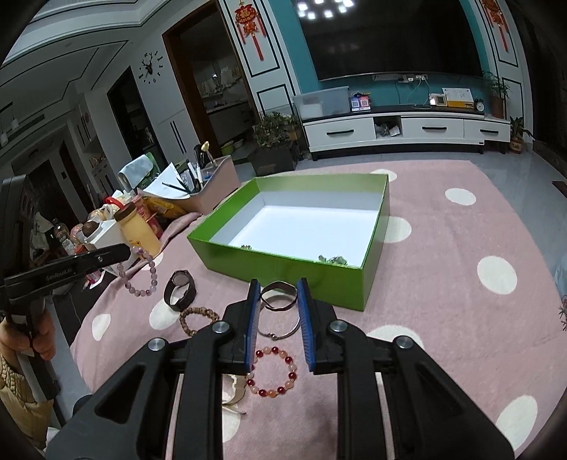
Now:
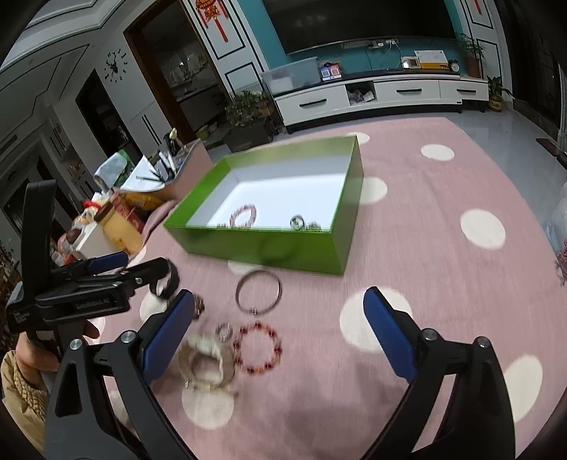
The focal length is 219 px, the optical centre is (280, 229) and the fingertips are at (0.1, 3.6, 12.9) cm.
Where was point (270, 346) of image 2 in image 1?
[285, 371]
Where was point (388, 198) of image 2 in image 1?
[411, 238]
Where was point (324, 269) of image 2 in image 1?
[346, 303]
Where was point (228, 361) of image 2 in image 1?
[241, 381]
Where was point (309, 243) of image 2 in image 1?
[333, 276]
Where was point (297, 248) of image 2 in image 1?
[321, 279]
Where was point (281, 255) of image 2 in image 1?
[304, 284]
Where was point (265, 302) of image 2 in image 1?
[284, 328]
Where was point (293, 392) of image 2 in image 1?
[304, 418]
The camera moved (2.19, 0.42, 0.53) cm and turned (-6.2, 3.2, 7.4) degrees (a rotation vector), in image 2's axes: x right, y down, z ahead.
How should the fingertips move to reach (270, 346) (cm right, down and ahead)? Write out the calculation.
Same point in image 1: (285, 371)
Lens distortion: too large to triangulate
Depth by eye ≈ 20.2 cm
Right of the camera ≈ -1.0 cm
Down from the camera ≈ 12.1 cm
From the fingertips = (right, down, depth) − fingertips = (-1.0, 12.1, 20.2) − (0.1, 3.6, 12.9) = (-1.1, 8.5, 7.3) cm
Is that point where the fingertips would close? no
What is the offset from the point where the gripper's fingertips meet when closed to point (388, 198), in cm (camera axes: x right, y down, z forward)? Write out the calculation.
Same point in image 1: (411, 238)
Lens distortion: too large to triangulate
Depth by eye ≈ 28.8 cm
Right of the camera ≈ 15.7 cm
Down from the camera ≈ -4.6 cm
From the fingertips = (right, down, depth) − fingertips = (15.7, -4.6, 28.8) − (0.1, 3.6, 12.9) = (15.6, -8.2, 15.9) cm
Is that point where the fingertips would close? no
